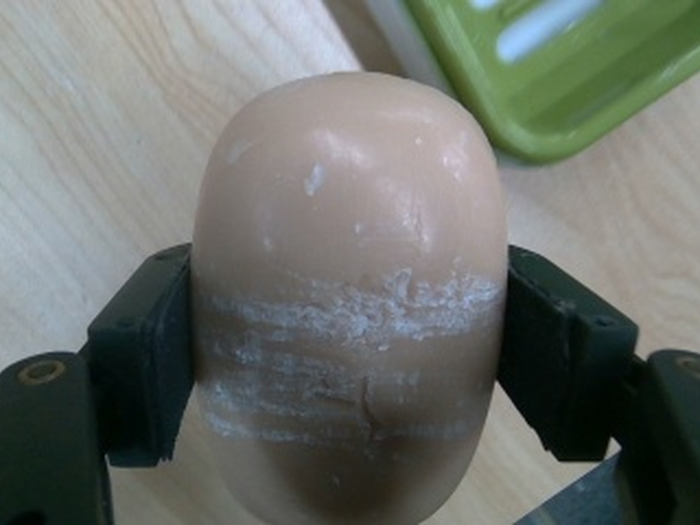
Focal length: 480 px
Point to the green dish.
(593, 66)
